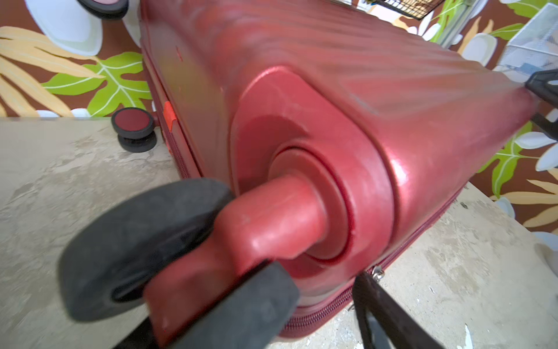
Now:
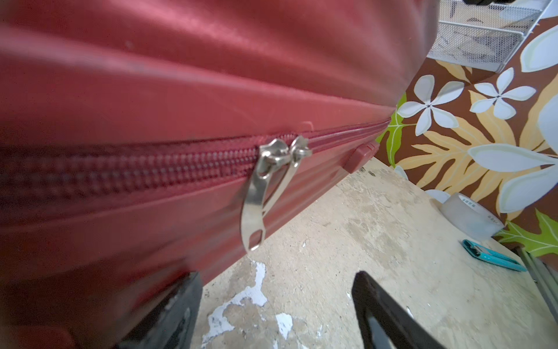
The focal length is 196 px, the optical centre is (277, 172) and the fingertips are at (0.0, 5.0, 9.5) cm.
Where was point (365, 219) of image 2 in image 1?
[444, 250]
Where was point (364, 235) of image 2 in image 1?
[440, 263]
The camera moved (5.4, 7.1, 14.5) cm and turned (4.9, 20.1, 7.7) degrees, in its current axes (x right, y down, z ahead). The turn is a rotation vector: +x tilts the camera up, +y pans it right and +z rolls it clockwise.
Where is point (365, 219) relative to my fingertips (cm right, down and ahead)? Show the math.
In image 1: (444, 250)
Lens distortion: small, but non-square pixels can throw off triangulation
Depth ≈ 30.4 cm
Right of the camera ≈ 13.6 cm
Down from the camera ≈ 6.8 cm
From the fingertips = (right, down, depth) − fingertips = (13.6, 6.8, 30.4) − (0.0, 5.0, 9.5) = (13.6, 1.8, 20.9) cm
Between the fingers? no
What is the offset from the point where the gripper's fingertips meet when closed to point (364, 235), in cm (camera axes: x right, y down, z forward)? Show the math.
In image 1: (440, 263)
Lens distortion: small, but non-square pixels can throw off triangulation
Depth ≈ 27.2 cm
Right of the camera ≈ 12.1 cm
Down from the camera ≈ 8.2 cm
From the fingertips = (right, down, depth) − fingertips = (12.1, 8.2, 27.2) − (0.0, 5.0, 9.5) = (12.1, 3.2, 17.7) cm
Between the fingers? no
